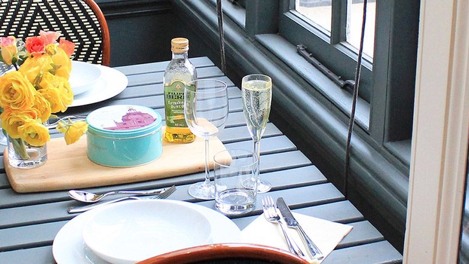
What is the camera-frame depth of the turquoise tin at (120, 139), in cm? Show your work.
Opposite edges: (87, 136), (162, 136)
Real size across the view ≈ 16.3 cm
Size in the image = 162 − 87 = 75 px
Focal length ≈ 900 px
Distance from the camera = focal length × real size / size in the image = 900 × 16.3 / 75 = 195.6 cm
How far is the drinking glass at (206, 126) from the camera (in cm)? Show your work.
Opposite edges: (206, 79), (206, 200)
Real size across the view ≈ 24.9 cm
Size in the image = 200 − 79 = 121 px
Distance from the camera = focal length × real size / size in the image = 900 × 24.9 / 121 = 185.2 cm
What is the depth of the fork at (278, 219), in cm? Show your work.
Opposite edges: (263, 195), (300, 257)
Real size across the view ≈ 13.8 cm
Size in the image = √((300 − 263)² + (257 − 195)²) = 72 px
Distance from the camera = focal length × real size / size in the image = 900 × 13.8 / 72 = 172.5 cm
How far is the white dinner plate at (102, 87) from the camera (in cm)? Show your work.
Opposite edges: (107, 66), (74, 106)
Real size across the view ≈ 13.3 cm
Size in the image = √((107 − 74)² + (106 − 66)²) = 52 px
Distance from the camera = focal length × real size / size in the image = 900 × 13.3 / 52 = 230.2 cm
